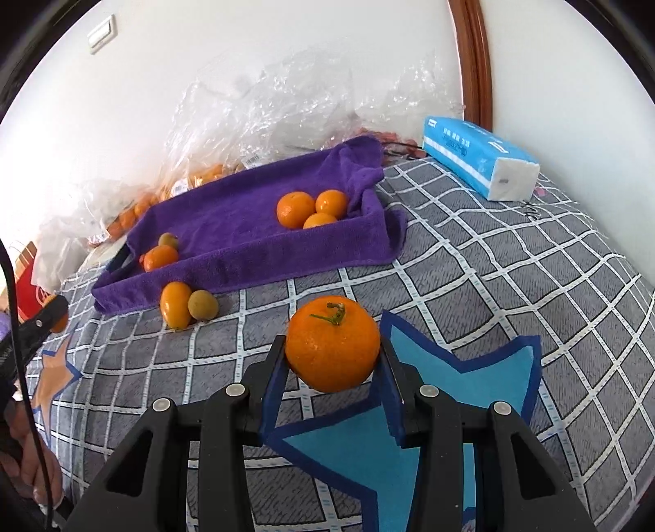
distance from camera to the spot at (x=203, y=322) (millimetres): 185
lens-to-spot at (x=361, y=87) distance (millimetres): 402
nearer to lens (the spot at (x=351, y=75) / the spot at (x=321, y=425)): spot at (x=321, y=425)
lens-to-spot at (x=439, y=213) distance (millimetres): 227
the spot at (x=321, y=425) ↔ the spot at (x=361, y=87) distance (millimetres): 549
depth reading for the spot at (x=486, y=182) (millimetres): 218
the spot at (x=300, y=406) distance from viewpoint (millimetres): 124
